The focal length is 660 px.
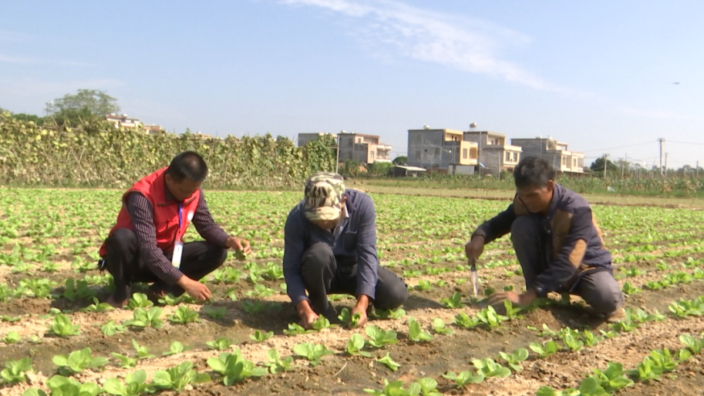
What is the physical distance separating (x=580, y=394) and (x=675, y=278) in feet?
12.7

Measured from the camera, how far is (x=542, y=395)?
9.44ft

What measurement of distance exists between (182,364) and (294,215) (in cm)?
135

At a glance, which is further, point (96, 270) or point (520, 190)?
point (96, 270)

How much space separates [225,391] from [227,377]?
0.09m

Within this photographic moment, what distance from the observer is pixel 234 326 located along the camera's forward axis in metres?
4.18

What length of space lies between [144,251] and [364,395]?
1.90 metres

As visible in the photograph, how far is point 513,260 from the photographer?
25.4ft

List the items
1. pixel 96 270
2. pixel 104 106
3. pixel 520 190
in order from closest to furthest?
pixel 520 190, pixel 96 270, pixel 104 106

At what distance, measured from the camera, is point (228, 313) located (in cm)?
447

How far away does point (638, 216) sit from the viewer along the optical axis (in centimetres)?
1690

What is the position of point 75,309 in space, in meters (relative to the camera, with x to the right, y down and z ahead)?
(-1.89, 0.76, 4.48)

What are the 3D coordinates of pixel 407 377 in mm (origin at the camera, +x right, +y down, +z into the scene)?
(285, 922, 3379)

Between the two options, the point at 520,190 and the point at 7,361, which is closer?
the point at 7,361

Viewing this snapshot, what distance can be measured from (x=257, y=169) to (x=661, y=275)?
800 inches

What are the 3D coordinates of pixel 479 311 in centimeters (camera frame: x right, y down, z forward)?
(91, 81, 471)

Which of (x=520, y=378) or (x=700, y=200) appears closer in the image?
(x=520, y=378)

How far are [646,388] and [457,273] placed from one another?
3.33 metres

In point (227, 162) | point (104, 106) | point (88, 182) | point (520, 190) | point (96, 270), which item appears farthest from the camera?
point (104, 106)

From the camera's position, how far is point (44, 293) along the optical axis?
4.71 metres

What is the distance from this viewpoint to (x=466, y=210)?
54.5 ft

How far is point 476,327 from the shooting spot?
14.0 feet

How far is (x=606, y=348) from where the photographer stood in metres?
3.96
